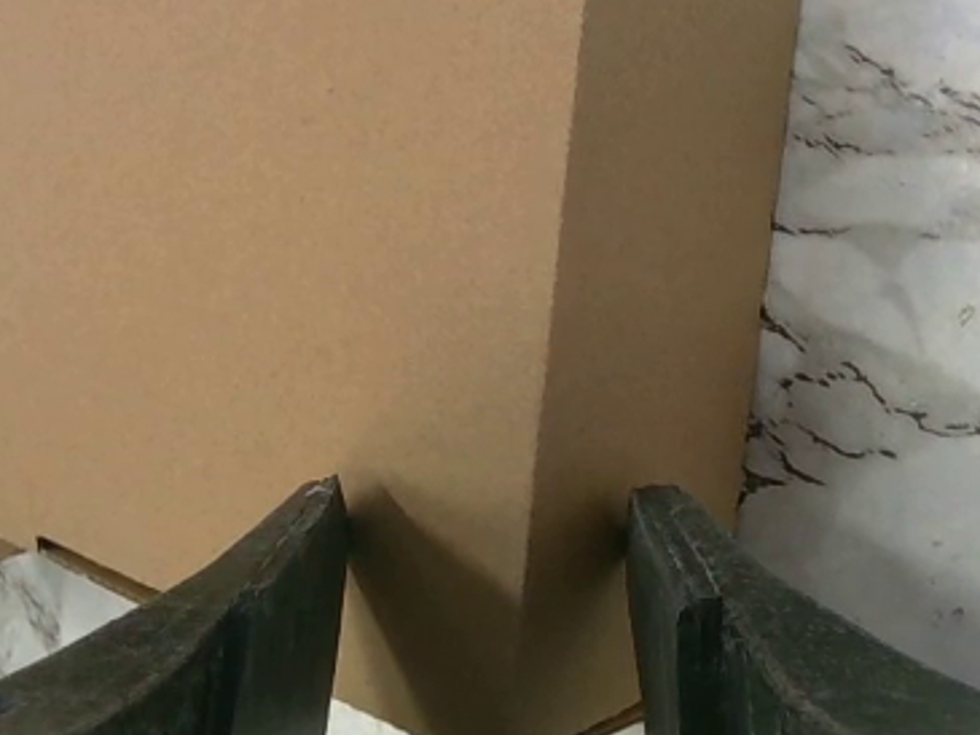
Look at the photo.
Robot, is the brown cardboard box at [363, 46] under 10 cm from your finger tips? yes
